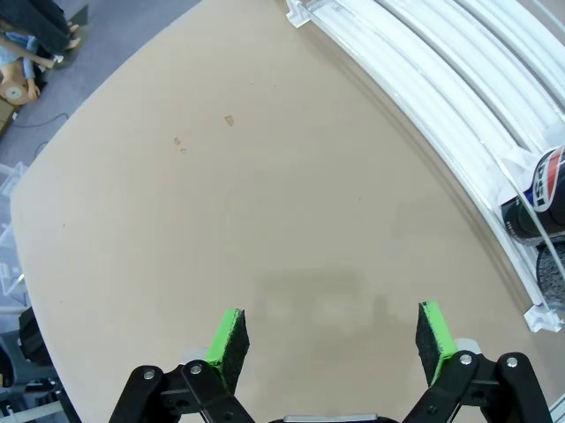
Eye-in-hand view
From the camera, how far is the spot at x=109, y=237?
0.305 meters or so.
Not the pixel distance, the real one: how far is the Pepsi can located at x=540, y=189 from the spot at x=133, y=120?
Roughly 0.376 meters.
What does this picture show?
A black gripper with green on its fingers is over a mostly bare tan tabletop, with a white rack and a dark can off to the right.
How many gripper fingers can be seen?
Two
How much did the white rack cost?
Can't tell from the photo
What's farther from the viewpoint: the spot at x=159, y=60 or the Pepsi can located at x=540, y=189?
Looks like the spot at x=159, y=60.
